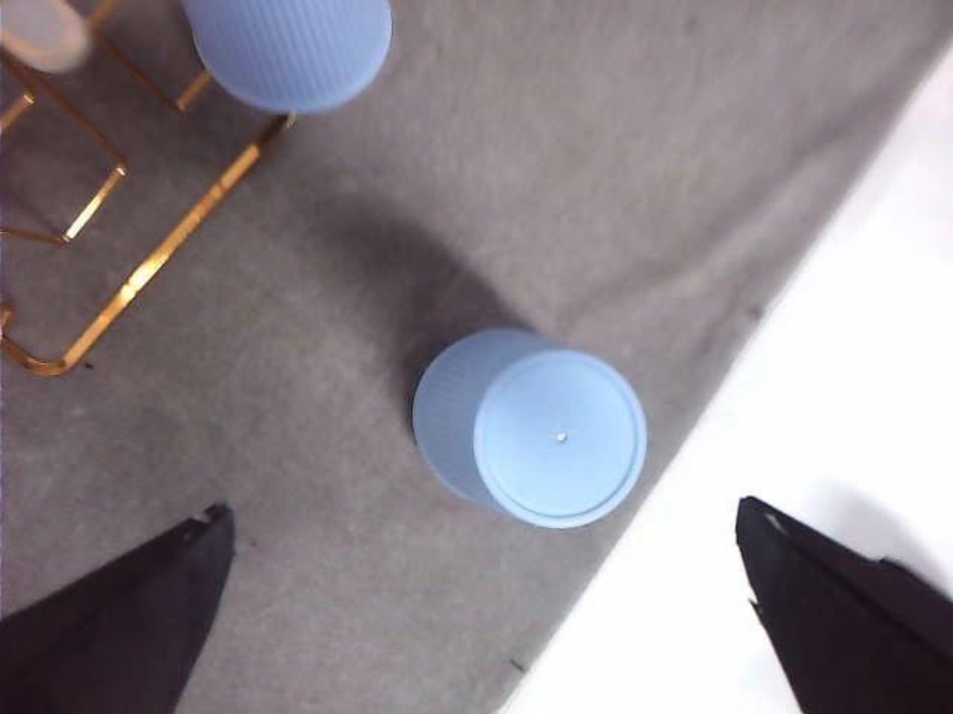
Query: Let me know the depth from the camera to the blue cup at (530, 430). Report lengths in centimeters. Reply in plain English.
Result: The camera is separated from the blue cup at (530, 430) by 21.3 cm.
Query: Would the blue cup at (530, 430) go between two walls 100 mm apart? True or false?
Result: True.
